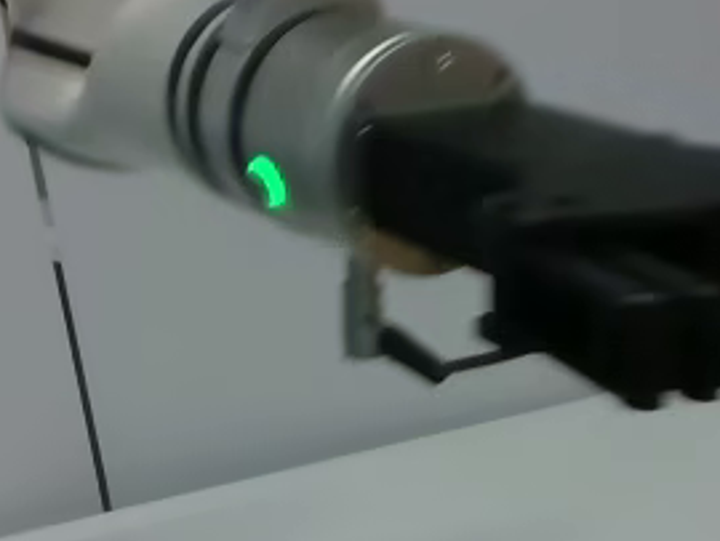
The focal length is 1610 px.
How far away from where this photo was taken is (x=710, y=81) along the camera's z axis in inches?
36.46

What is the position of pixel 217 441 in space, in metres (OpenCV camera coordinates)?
(-0.079, 0.095, 0.896)

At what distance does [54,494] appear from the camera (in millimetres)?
877

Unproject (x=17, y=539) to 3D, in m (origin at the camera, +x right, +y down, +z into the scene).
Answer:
(-0.175, 0.138, 0.828)

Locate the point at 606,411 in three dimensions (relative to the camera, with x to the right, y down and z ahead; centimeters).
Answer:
(13.8, 7.9, 89.4)

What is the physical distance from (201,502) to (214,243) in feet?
0.46

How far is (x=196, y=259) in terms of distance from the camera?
0.88 meters

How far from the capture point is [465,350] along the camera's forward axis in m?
0.92

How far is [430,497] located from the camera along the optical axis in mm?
788

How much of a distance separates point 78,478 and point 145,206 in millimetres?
153

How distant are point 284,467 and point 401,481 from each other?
10.3cm

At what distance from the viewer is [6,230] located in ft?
2.79

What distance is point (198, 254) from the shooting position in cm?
87.7

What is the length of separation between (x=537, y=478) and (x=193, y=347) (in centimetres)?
21.0

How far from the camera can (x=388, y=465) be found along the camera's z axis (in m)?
0.86

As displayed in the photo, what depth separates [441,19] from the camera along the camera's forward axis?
0.89 meters
